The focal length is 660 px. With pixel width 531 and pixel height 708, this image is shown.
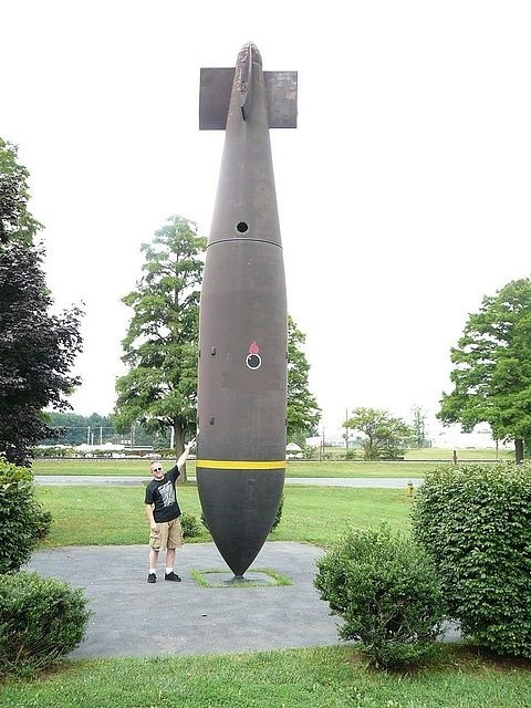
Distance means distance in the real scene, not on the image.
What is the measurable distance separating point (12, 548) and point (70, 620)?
4.70 ft

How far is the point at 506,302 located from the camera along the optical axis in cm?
3434

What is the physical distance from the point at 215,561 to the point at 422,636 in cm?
615

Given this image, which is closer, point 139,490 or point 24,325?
point 24,325

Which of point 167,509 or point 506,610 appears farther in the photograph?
point 167,509

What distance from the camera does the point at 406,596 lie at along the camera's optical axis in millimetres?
6035

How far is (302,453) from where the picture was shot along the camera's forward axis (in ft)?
230

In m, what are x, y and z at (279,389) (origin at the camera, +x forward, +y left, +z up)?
(9.44, -0.20, -0.52)

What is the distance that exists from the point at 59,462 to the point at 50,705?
149 feet

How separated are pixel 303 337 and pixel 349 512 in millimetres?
16543

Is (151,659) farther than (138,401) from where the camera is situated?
No

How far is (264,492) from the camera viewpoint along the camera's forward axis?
9.12 metres

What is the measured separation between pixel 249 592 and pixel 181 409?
18.6 meters

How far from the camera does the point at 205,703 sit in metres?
5.14

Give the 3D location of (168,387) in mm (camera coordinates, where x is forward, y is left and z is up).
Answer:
(29406, 4341, -1513)

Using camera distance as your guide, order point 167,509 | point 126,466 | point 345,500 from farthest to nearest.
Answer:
point 126,466 → point 345,500 → point 167,509

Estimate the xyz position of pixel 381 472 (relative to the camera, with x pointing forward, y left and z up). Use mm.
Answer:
(41969, -7399, -7611)

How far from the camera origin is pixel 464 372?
33844 mm

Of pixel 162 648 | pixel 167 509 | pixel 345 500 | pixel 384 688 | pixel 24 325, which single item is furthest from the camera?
pixel 345 500

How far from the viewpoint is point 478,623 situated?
6.23 m

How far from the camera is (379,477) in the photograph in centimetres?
3759

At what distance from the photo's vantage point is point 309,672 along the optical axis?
5977 millimetres

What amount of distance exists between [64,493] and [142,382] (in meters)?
6.80
